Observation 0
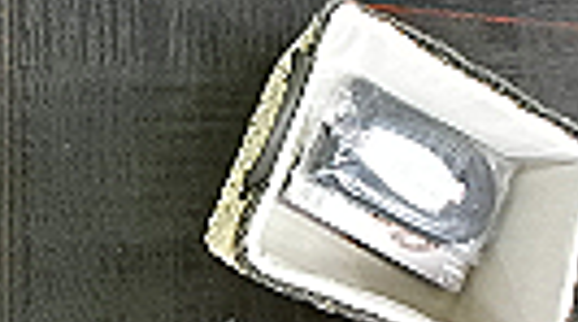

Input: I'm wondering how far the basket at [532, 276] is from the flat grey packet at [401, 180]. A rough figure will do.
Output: 0.19 meters.
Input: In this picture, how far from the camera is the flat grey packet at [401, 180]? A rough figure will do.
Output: 0.49 meters.
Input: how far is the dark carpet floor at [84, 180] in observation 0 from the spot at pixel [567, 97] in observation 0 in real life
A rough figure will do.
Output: 0.79 meters.
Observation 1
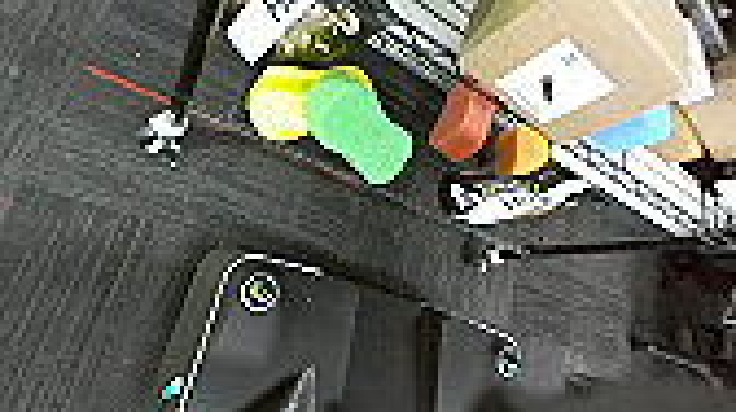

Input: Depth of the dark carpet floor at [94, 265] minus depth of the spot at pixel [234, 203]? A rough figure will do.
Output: -0.15 meters.
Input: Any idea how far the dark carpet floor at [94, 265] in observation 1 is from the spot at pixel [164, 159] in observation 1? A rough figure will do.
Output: 0.23 meters.
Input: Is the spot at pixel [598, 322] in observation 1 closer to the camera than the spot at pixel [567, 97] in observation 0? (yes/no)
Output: No.
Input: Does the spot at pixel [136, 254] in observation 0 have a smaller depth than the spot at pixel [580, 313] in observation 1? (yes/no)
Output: Yes.
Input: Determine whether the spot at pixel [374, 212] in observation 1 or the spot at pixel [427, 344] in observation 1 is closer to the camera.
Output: The spot at pixel [427, 344] in observation 1.
